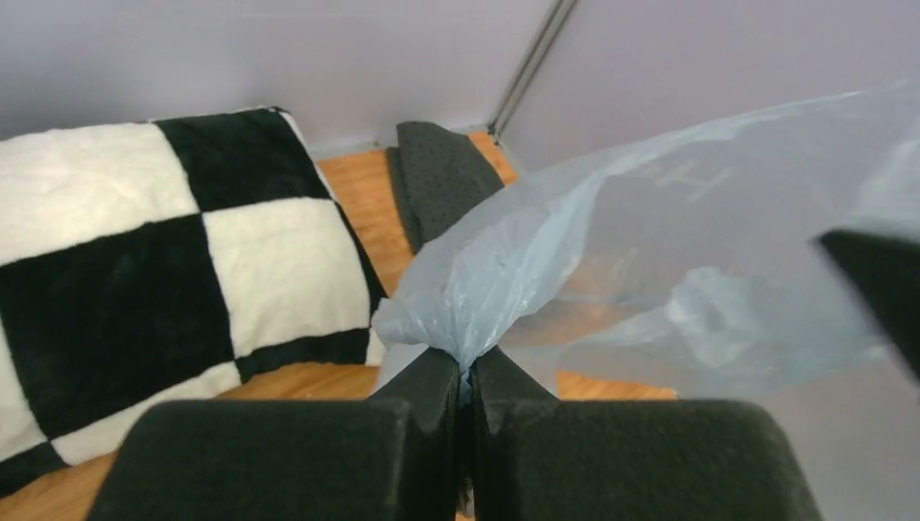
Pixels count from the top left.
Operator: The pillow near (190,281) — depth, in metres? A rough figure will do.
Robot: 0.42 metres.
Operator: How far is the pillow displaced sideways from the gripper fingers, in metres? A rough figure will do.
Robot: Left 0.25 metres.
